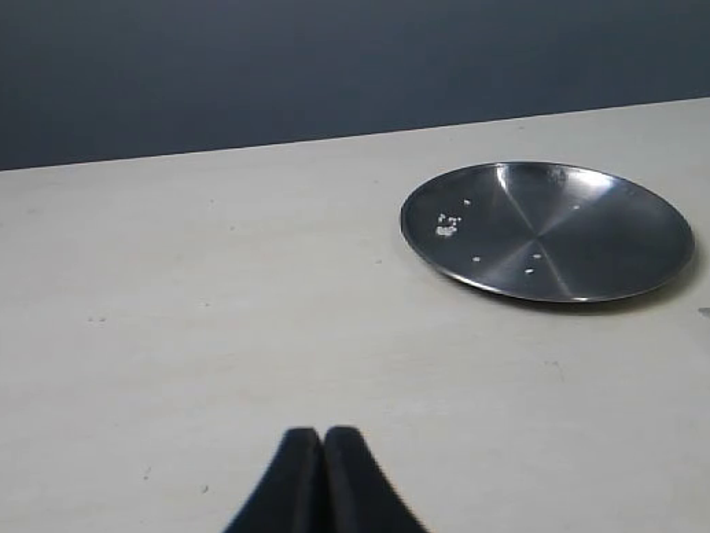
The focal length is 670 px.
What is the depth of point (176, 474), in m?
0.332
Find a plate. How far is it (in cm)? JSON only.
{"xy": [548, 231], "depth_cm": 49.7}
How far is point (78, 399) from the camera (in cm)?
37.9
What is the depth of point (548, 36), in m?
0.821
